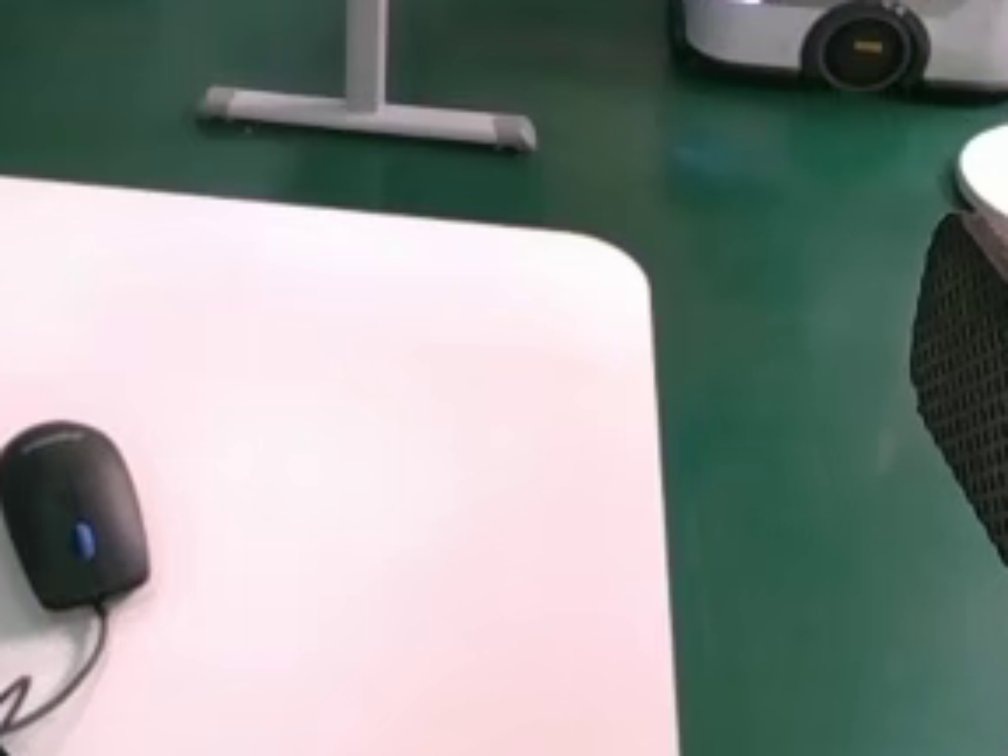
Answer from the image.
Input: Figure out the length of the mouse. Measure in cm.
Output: approx. 8.0 cm
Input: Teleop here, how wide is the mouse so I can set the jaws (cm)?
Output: approx. 5.5 cm
